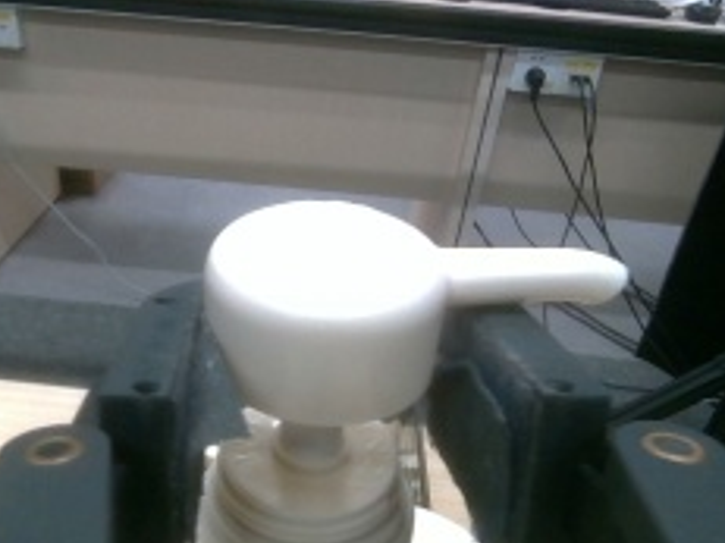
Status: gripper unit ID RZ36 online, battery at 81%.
[request] At what distance from the camera does the surface at (616,98) appear? Reply in plain English.
[reply] From the viewpoint of this photo, the surface at (616,98) is 1.47 m away.
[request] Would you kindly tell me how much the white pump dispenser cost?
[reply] I'm sorry, but I can't tell its price from the photo.
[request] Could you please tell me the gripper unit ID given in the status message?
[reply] The gripper unit ID is RZ36.
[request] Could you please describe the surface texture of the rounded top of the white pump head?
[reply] Smooth and plain
[request] How far does the camera sit from the surface at (324,161)? Reply in plain English.
[reply] The surface at (324,161) is at a depth of 1.52 m.
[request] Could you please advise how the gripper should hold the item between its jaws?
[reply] Please grip it gently around the sides and keep it upright, avoiding pressing down on the top so nothing is dispensed.
